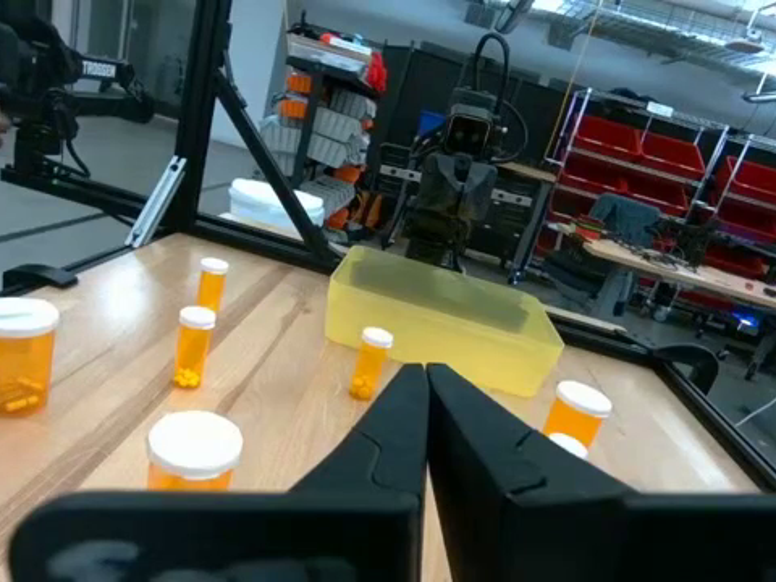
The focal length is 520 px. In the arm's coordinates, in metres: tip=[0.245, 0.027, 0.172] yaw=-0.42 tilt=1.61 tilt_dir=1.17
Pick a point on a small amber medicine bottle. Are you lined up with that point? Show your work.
Small amber medicine bottle: at (377, 338)
Where the gripper would land if lowered straight down: below the image
Gap right in the image ≈ 0.024 m
Gap up in the image ≈ 0.314 m
Image right, in the arm's axes = (cos(yaw), sin(yaw)) = (cos(-0.42), sin(-0.42)) = (0.913, -0.408)
Image up, in the arm's axes = (-sin(yaw), cos(yaw)) = (0.408, 0.913)
Move = gap right × image right + gap up × image up = 0.024 × (0.913, -0.408) + 0.314 × (0.408, 0.913) = (0.150, 0.277) m
Target = tip + move = (0.245, 0.027) + (0.150, 0.277) = (0.395, 0.304) m
Distance to move = √(0.150² + 0.277²) = 0.315 m
Lined up (within 0.02 m)? 0.315 ≥ 0.02, so no
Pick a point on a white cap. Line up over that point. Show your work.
White cap: at (194, 442)
Where the gripper would land if lowered straight down: below the image
Gap right in the image ≈ -0.071 m
Gap up in the image ≈ 0.122 m
Image right, in the arm's axes = (cos(yaw), sin(yaw)) = (cos(-0.42), sin(-0.42)) = (0.913, -0.408)
Image up, in the arm's axes = (-sin(yaw), cos(yaw)) = (0.408, 0.913)
Move = gap right × image right + gap up × image up = -0.071 × (0.913, -0.408) + 0.122 × (0.408, 0.913) = (-0.015, 0.140) m
Target = tip + move = (0.245, 0.027) + (-0.015, 0.140) = (0.230, 0.167) m
Distance to move = √((-0.015)² + 0.140²) = 0.141 m
Lined up already (within 0.02 m)? 0.141 ≥ 0.02, so no
